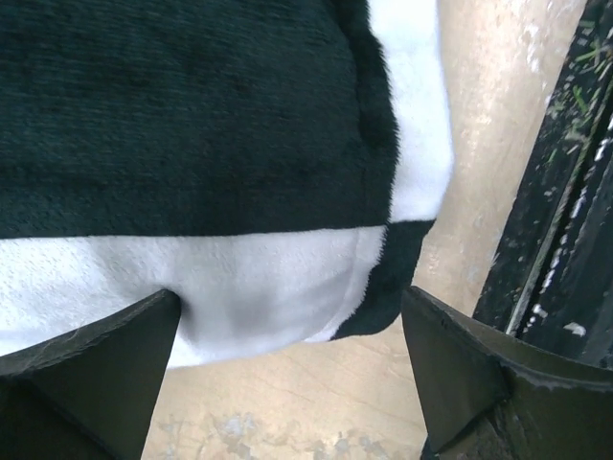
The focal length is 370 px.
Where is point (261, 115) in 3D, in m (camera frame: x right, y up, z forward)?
(-0.017, 0.040, 0.128)

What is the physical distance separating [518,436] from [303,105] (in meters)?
0.113

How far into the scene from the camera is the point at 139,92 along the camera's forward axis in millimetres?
111

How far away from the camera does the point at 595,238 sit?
24.6 cm

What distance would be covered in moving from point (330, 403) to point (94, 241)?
23.2 centimetres

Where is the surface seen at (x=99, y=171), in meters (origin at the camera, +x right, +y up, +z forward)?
(-0.064, 0.019, 0.111)

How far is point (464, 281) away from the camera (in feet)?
0.866

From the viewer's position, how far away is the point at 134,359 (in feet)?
0.356

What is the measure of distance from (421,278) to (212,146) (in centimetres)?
19.0

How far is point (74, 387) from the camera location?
0.081m

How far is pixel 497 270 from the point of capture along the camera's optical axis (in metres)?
0.261

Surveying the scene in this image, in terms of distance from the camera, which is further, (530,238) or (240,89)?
(530,238)

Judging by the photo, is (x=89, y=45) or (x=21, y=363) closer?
(x=21, y=363)

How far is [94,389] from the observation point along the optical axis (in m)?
0.088

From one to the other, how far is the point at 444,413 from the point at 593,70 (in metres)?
0.252

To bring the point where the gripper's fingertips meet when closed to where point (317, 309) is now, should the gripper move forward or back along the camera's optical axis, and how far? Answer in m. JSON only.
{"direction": "forward", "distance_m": 0.023}

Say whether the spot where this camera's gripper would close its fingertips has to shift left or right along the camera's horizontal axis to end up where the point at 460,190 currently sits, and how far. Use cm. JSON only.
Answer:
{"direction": "right", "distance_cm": 10.8}

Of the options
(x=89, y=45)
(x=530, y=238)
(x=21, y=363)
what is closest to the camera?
(x=21, y=363)

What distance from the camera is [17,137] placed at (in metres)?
0.102

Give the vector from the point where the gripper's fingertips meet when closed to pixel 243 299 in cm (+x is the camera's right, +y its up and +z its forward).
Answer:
(-1.9, -0.1, 0.0)

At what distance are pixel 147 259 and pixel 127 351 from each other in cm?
3.2

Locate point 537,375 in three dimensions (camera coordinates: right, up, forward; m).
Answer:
(0.039, -0.025, 0.064)

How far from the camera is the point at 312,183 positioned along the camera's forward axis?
14.2 cm

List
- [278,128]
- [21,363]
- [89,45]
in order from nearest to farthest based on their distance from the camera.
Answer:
[21,363], [89,45], [278,128]

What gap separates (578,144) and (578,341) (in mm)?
138

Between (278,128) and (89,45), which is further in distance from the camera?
(278,128)

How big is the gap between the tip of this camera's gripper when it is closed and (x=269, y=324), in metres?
0.022
